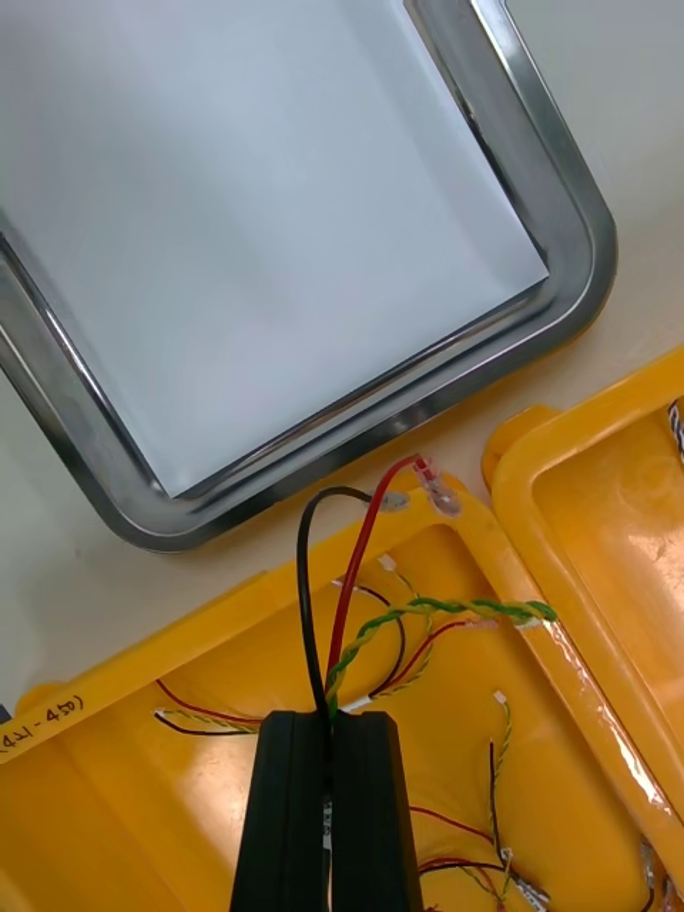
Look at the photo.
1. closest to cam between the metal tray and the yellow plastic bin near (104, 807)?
the metal tray
